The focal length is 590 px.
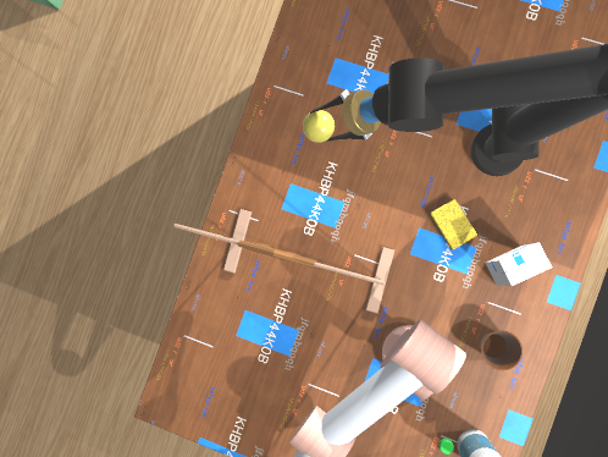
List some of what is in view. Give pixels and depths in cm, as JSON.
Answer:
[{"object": "ball", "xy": [319, 126], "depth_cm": 119.4}, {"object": "box", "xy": [519, 264], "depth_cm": 124.9}, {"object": "cup", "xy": [501, 350], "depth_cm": 138.7}]

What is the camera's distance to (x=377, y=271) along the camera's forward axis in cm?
142.7

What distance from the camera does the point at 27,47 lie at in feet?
8.39

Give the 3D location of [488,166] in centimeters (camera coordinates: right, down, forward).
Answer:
(43.7, -14.6, 139.3)

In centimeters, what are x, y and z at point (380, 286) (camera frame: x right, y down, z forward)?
(18.5, 14.1, 142.4)

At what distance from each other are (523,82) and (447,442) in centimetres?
86.2

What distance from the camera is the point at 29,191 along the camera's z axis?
2504mm

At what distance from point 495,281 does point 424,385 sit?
383 mm

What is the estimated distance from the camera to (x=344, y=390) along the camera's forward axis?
142.6cm

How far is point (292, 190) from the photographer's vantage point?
148.0 cm

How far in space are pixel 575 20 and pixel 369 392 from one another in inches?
39.98

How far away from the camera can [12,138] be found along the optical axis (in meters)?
2.53

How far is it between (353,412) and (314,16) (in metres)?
0.97

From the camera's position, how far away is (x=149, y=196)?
2.44 meters

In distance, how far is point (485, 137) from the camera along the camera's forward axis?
4.592ft
